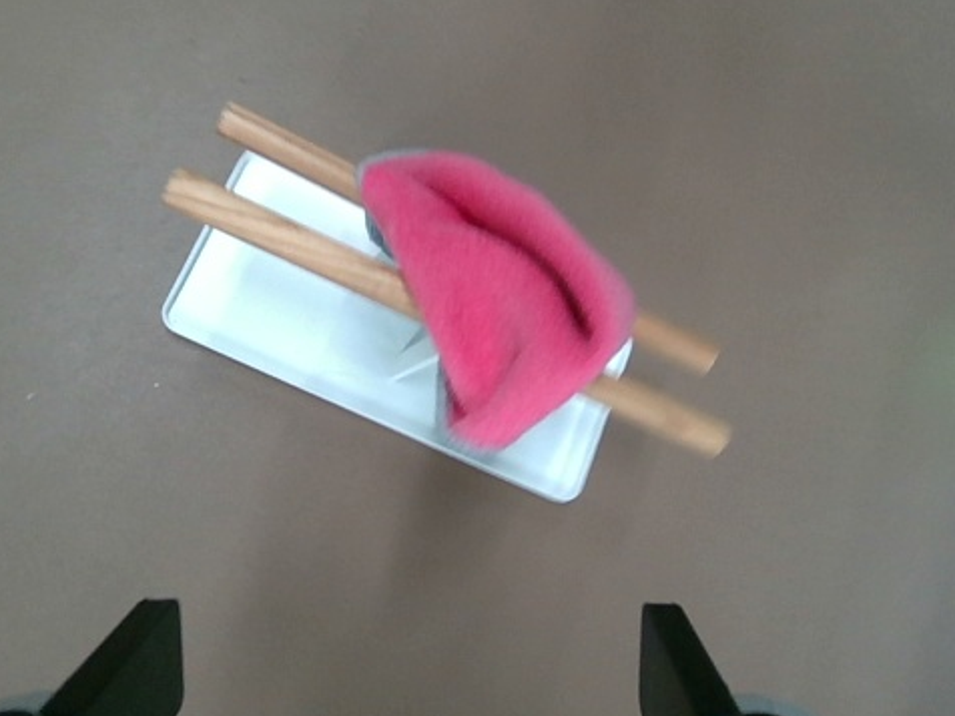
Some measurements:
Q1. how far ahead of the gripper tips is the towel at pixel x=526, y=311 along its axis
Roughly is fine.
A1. 11 cm in the pointing direction.

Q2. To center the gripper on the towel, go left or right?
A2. right

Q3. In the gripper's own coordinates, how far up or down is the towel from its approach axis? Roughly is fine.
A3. I'd say 6 cm up.

